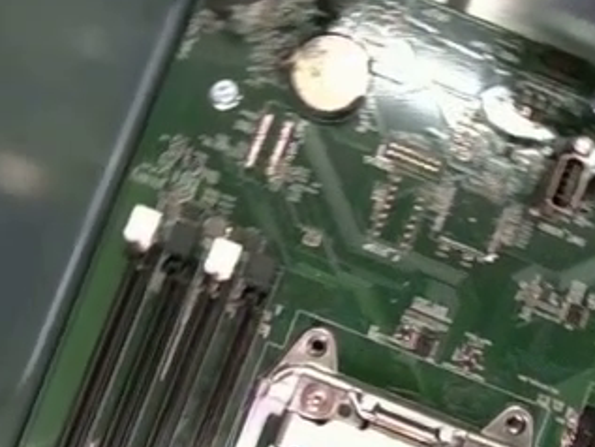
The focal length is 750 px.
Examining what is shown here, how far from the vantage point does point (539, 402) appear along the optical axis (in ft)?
0.627

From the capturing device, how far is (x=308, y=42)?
19.5cm

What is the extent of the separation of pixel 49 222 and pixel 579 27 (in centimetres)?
15.4

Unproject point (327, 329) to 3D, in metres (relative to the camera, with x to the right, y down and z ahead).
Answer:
(0.008, 0.028, 0.194)

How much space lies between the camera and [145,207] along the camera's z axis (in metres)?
0.197

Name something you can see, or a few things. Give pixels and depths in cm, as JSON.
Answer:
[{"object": "mobo", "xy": [477, 201], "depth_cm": 19.7}]

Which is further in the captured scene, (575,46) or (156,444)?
(575,46)

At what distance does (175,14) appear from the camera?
0.641 feet

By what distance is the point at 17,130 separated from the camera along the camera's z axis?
135mm

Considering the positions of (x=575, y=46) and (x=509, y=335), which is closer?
(x=509, y=335)

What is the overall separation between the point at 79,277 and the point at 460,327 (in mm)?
100

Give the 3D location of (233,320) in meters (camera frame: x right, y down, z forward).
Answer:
(-0.016, 0.025, 0.191)

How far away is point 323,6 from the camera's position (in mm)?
201

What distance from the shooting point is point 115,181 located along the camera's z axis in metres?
0.195

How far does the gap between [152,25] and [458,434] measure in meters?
0.128

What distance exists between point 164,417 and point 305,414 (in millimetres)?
37

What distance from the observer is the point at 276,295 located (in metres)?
0.195
